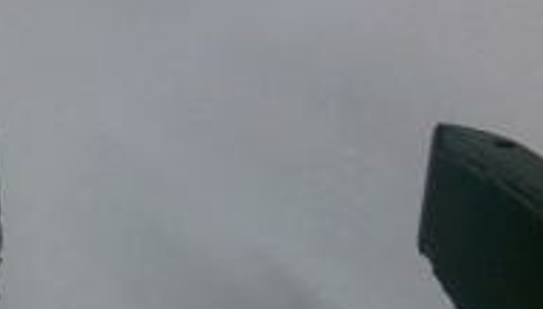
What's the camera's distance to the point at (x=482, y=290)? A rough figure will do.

That's 9 centimeters.

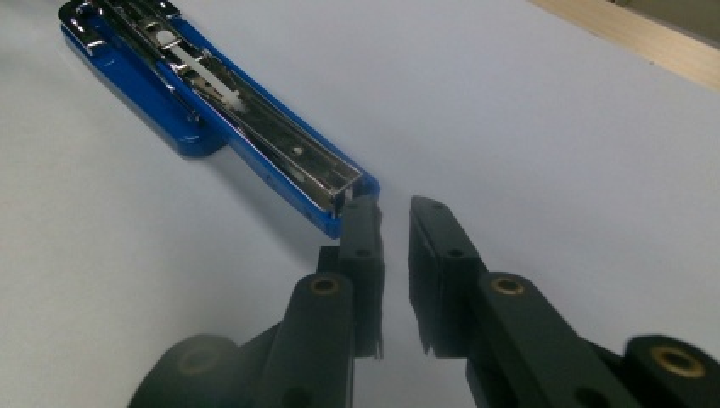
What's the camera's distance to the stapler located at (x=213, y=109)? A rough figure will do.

That's 15 centimeters.

